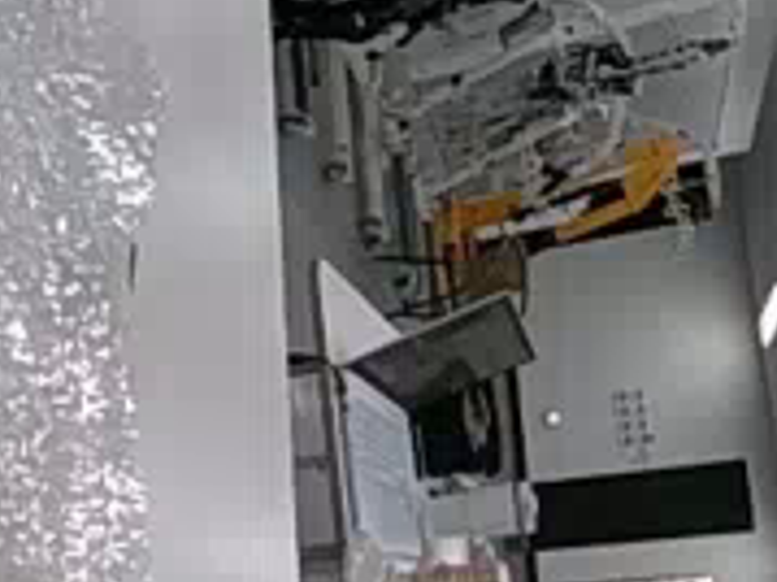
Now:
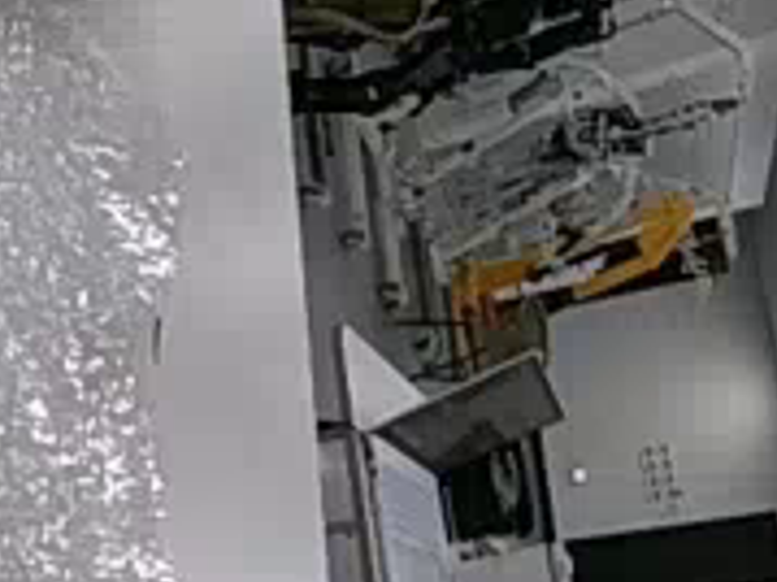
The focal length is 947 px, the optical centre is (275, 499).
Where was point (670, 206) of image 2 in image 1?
[657, 148]
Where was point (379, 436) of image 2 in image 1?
[352, 371]
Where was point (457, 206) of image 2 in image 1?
[443, 141]
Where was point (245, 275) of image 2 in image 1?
[221, 206]
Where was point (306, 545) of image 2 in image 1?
[270, 468]
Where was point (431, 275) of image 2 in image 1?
[414, 211]
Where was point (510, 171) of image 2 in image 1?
[497, 107]
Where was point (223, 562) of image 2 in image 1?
[193, 485]
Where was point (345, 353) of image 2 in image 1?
[321, 288]
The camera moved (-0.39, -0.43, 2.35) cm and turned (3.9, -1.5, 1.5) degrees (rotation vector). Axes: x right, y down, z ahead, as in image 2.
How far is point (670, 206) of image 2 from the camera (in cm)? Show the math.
In image 1: (657, 148)
Lens distortion: small
Without the rotation = (657, 148) rotated by (-3.9, 1.5, -1.5) degrees = (669, 206)
Shift in x = 669 - 670 = -1 px, too small to triangulate
Estimated depth: about 601.7 cm
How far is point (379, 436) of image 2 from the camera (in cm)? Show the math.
In image 1: (352, 371)
Lens distortion: small
Without the rotation = (352, 371) rotated by (-3.9, 1.5, -1.5) degrees = (374, 434)
Shift in x = 374 - 379 = -5 px, too small to triangulate
Estimated depth: about 125.1 cm
